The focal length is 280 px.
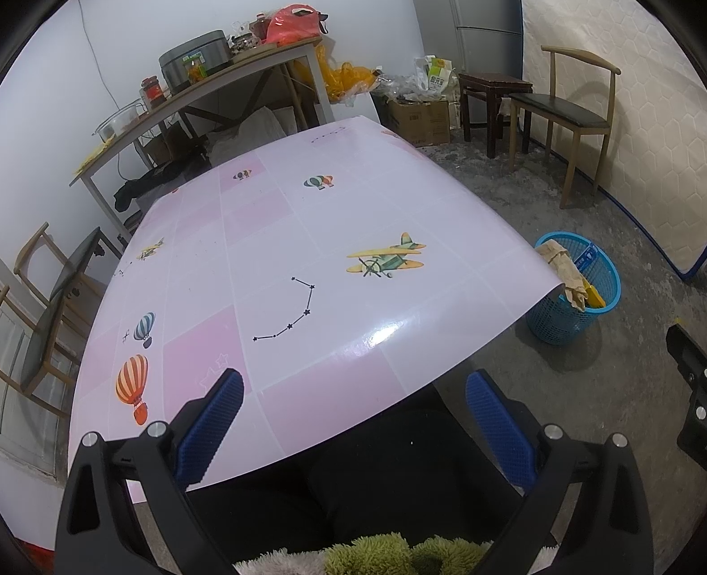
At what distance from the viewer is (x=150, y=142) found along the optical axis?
4.155ft

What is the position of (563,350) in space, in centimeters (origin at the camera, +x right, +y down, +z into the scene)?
(56.0, 16.2, 56.2)

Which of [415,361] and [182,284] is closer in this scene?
[415,361]

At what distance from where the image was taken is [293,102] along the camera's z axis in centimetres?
132.5

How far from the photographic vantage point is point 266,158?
50.3 cm

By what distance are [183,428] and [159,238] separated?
1.587 ft

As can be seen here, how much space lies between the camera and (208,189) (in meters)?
0.493

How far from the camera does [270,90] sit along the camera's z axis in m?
1.400

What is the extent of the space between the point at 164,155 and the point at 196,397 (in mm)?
1901

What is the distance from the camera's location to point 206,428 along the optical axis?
2.81 inches

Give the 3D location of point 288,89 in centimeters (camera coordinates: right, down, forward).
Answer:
(-37.1, -115.9, 127.8)

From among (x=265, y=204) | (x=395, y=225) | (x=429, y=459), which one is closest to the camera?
(x=429, y=459)

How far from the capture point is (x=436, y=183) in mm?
309

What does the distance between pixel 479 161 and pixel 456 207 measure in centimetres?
124.4

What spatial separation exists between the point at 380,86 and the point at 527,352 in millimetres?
1766

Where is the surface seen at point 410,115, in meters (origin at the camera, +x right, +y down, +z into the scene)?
(0.317, -0.955, 1.297)

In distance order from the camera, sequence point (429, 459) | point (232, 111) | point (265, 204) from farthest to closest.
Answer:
1. point (232, 111)
2. point (265, 204)
3. point (429, 459)

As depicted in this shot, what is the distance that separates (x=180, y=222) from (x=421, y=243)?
1.402ft

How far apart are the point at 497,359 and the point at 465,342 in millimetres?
530

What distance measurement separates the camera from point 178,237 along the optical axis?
15.11 inches

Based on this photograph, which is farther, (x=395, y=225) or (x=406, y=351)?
(x=395, y=225)

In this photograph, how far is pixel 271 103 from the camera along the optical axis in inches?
51.50

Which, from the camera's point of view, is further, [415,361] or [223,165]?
[223,165]
